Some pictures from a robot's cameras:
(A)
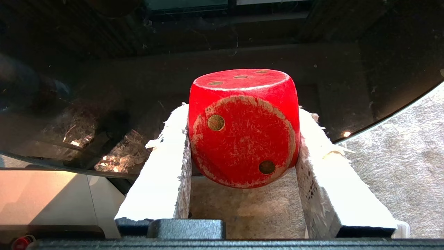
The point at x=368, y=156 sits 63.0 centimetres from the camera.
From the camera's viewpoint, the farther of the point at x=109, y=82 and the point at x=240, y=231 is the point at x=240, y=231.
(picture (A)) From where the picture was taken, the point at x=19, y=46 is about 22.6 centimetres away.
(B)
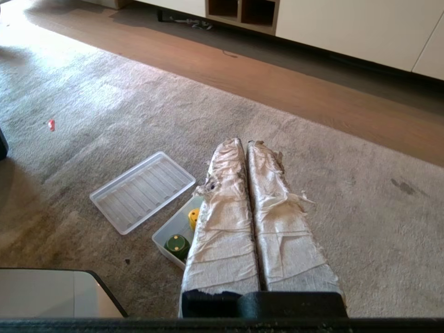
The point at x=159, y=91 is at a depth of 124.7 centimetres.
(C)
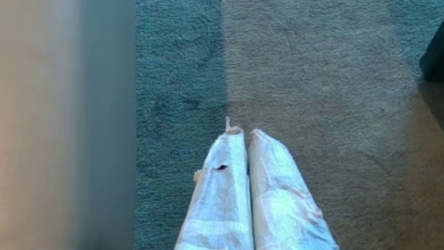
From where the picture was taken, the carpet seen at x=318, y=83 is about 74.0 centimetres away.
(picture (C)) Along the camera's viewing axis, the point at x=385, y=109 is 72.6 centimetres out.
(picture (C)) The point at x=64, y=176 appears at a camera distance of 26.2 centimetres.
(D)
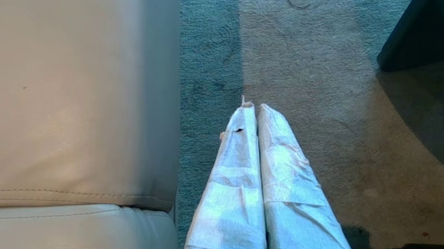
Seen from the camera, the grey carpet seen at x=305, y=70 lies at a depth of 72.8 centimetres.
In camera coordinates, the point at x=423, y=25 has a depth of 51.4 centimetres.
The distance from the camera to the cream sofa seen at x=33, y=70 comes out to 26.3 centimetres.
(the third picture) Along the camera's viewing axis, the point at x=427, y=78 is 73.2 centimetres out.
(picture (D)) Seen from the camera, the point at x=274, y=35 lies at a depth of 75.6 centimetres.
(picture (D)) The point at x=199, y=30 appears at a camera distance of 76.7 centimetres.
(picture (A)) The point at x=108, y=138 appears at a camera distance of 21.4 centimetres.
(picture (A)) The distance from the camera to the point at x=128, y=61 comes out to 22.3 centimetres.
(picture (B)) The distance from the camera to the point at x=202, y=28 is 168.5 centimetres.
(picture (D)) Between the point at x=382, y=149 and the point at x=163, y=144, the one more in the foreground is the point at x=163, y=144.
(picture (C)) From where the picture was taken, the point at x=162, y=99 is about 72.7 centimetres away.
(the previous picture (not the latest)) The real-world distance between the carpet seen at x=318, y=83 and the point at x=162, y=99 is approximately 23.6 centimetres.
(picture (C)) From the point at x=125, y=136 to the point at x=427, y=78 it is 52.1 centimetres.
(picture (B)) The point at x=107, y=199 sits 87.6 centimetres from the camera.
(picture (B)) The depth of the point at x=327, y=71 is 140.4 centimetres.
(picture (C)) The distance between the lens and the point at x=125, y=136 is 38.3 centimetres.
